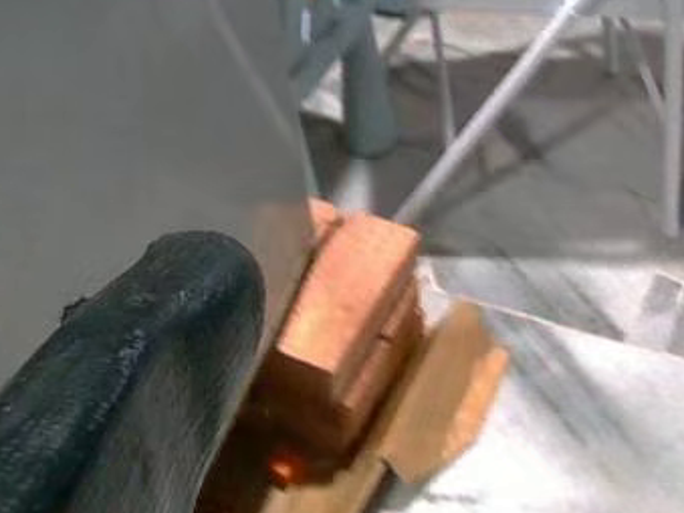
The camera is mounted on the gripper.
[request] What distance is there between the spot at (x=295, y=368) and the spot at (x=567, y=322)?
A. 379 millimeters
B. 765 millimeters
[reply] A
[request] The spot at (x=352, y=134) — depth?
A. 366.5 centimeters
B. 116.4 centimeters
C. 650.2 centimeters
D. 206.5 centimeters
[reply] B
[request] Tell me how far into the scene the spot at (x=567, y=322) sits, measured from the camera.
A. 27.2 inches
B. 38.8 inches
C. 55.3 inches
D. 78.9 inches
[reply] B
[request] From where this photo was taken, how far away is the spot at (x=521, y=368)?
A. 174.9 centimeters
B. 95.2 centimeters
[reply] B
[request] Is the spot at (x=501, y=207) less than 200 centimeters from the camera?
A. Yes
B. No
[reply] A
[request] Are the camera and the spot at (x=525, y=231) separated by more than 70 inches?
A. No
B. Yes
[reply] A
